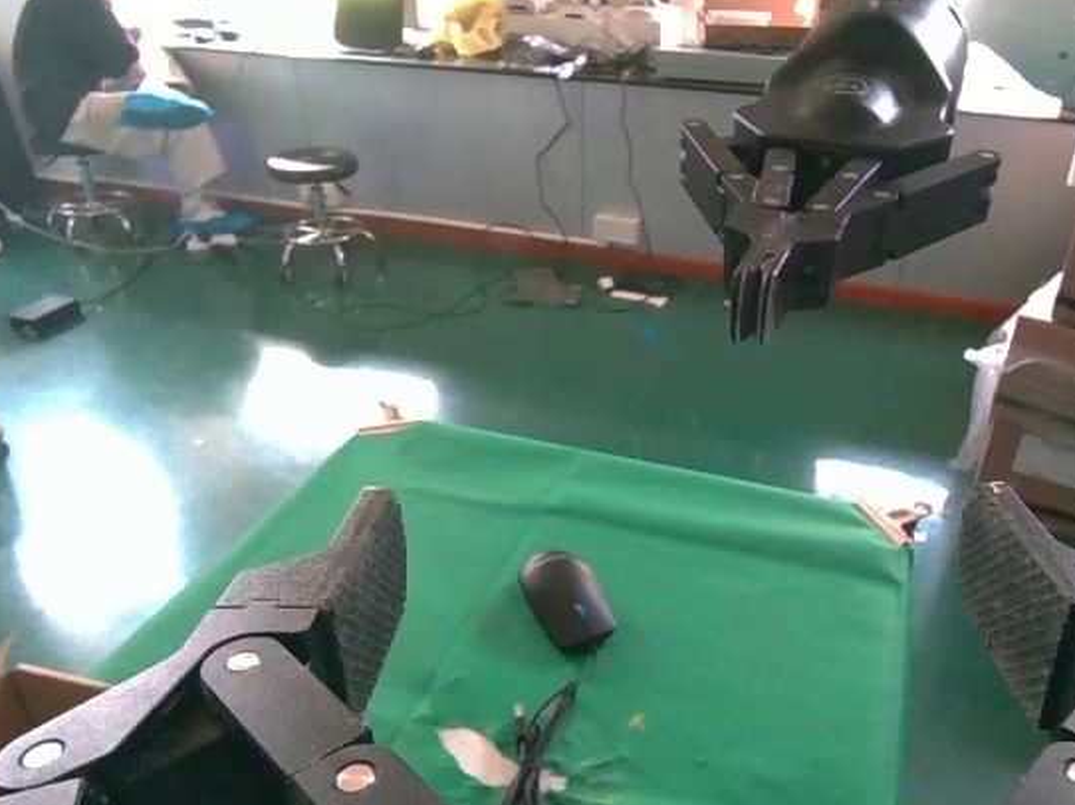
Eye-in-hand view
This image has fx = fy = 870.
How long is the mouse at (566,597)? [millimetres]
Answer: 91 millimetres.
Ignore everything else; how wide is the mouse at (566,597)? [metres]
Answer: 0.057 metres.
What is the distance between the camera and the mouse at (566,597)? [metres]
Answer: 0.666 metres.
